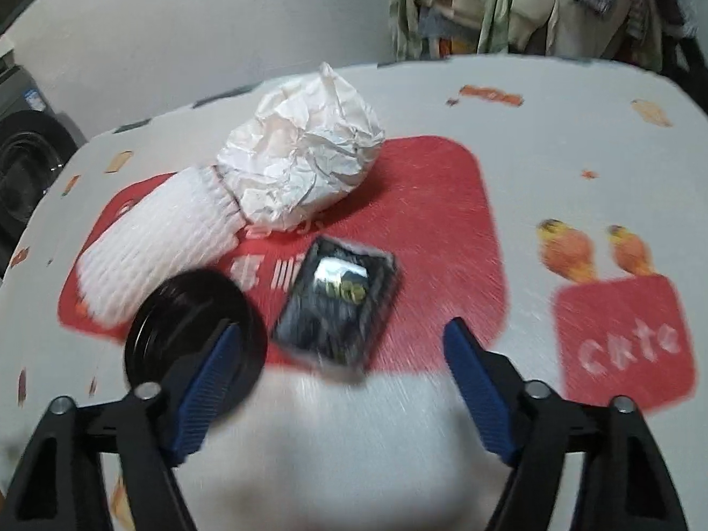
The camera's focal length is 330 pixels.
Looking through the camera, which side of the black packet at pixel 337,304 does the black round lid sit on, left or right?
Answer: left
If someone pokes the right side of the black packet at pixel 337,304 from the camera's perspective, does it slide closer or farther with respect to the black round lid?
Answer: closer
